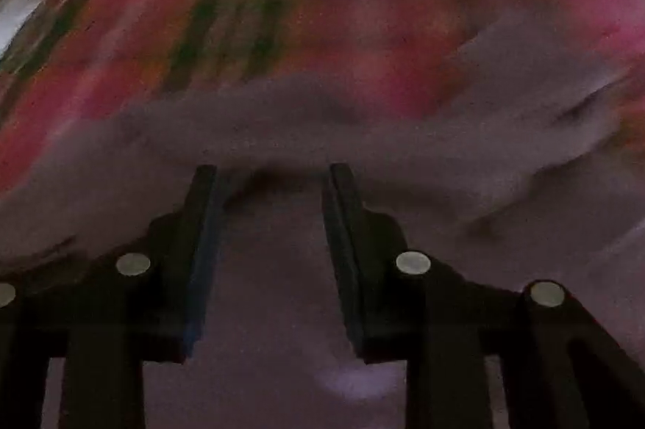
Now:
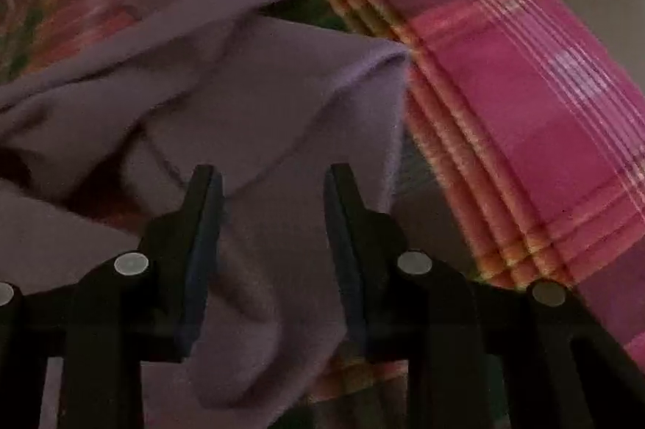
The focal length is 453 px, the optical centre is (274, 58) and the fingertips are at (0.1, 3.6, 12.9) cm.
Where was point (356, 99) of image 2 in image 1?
out of view
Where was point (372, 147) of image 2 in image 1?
out of view
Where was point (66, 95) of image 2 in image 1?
[447, 174]
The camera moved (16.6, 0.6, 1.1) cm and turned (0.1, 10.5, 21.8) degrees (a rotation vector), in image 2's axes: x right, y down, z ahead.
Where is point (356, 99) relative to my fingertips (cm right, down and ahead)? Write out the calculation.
In image 1: out of view, so can't triangulate
Depth ≈ 21.7 cm
Right of the camera = (x - centre x) × depth / focal length = (356 - 274) × 21.7 / 453 = 3.9 cm
Down from the camera = (y - centre y) × depth / focal length = (99 - 58) × 21.7 / 453 = 2.0 cm
Offset = (right, down, depth) - fingertips = (3.9, 2.0, 21.7) - (0.1, 3.6, 12.9) = (3.8, -1.6, 8.8) cm
Between the fingers? no
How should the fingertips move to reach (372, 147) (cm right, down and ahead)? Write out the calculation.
In image 1: out of view, so can't triangulate
Depth ≈ 19.6 cm
Right of the camera ≈ 4.4 cm
Down from the camera ≈ 4.0 cm
Offset = (right, down, depth) - fingertips = (4.4, 4.0, 19.6) - (0.1, 3.6, 12.9) = (4.3, 0.4, 6.7) cm
Between the fingers? no
